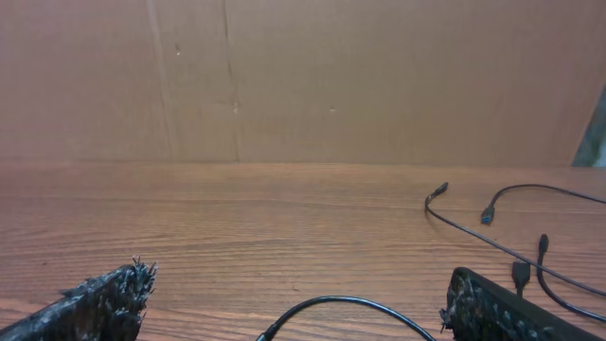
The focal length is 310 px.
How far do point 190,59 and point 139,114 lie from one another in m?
0.166

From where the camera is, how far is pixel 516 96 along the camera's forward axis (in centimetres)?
54.4

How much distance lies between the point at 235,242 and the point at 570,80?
618 mm

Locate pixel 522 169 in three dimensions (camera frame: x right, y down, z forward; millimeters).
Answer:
(431, 0, 591)

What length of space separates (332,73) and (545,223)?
1.327 ft

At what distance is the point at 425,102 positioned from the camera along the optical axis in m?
0.566

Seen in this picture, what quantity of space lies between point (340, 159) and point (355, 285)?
32.8cm

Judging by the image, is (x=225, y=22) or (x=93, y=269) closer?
(x=93, y=269)

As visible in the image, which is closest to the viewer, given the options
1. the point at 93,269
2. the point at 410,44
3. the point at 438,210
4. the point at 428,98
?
the point at 93,269

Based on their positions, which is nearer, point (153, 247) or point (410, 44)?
point (153, 247)

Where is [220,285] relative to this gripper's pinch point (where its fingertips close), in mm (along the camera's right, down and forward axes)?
(-89, 95, 246)

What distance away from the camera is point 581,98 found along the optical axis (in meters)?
0.537

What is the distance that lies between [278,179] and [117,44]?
1.317 ft

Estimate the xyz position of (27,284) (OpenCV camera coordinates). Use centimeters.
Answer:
(-31.0, 13.2, 34.7)

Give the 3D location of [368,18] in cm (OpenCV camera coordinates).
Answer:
(11.7, -25.6, 51.9)

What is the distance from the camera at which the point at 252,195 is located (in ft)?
1.719

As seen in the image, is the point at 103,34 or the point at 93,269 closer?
the point at 93,269

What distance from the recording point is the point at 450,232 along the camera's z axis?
41.8 centimetres

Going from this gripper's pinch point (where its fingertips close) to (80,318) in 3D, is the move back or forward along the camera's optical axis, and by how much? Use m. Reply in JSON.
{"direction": "back", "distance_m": 0.029}

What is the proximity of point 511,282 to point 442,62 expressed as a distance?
37.0 cm

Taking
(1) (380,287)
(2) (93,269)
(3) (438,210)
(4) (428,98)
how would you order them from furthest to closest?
(4) (428,98) → (3) (438,210) → (2) (93,269) → (1) (380,287)

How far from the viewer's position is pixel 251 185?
557 mm

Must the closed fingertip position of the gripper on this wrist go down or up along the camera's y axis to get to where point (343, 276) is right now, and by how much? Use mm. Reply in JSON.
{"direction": "down", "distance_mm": 87}

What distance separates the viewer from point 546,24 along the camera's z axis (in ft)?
1.618

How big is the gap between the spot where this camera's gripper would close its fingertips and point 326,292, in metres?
0.255

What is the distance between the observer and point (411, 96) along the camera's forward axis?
56.4 cm

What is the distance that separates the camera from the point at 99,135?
662mm
